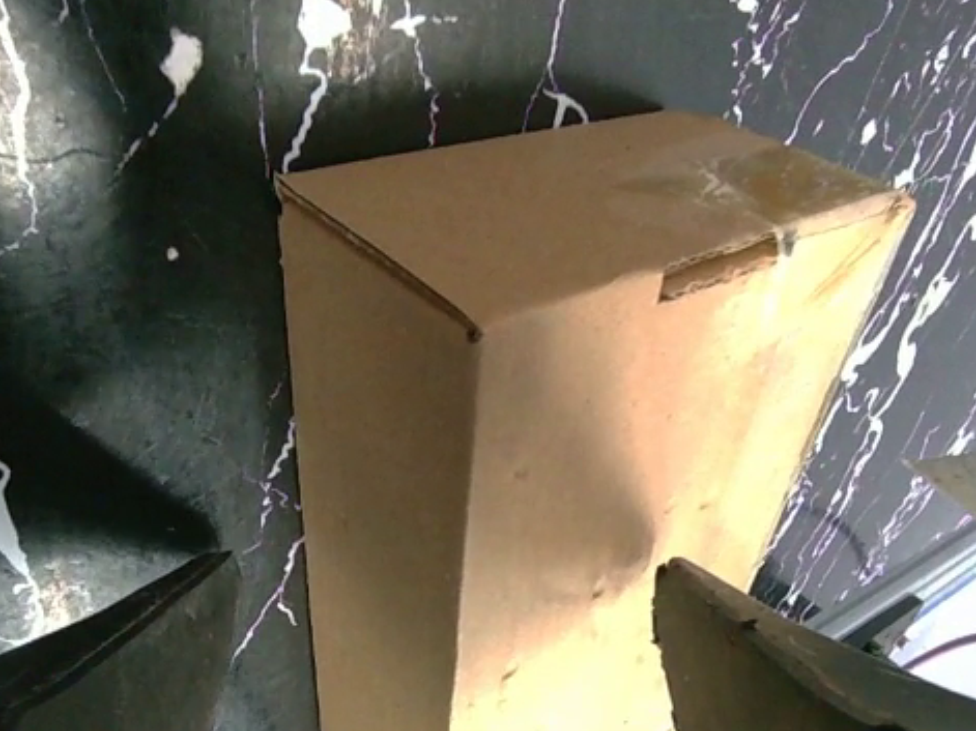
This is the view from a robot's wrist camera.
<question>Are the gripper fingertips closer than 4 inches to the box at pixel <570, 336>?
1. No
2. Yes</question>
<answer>2</answer>
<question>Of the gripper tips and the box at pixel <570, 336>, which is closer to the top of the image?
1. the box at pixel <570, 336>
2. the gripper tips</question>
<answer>1</answer>
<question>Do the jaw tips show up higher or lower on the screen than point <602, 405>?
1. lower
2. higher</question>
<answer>1</answer>
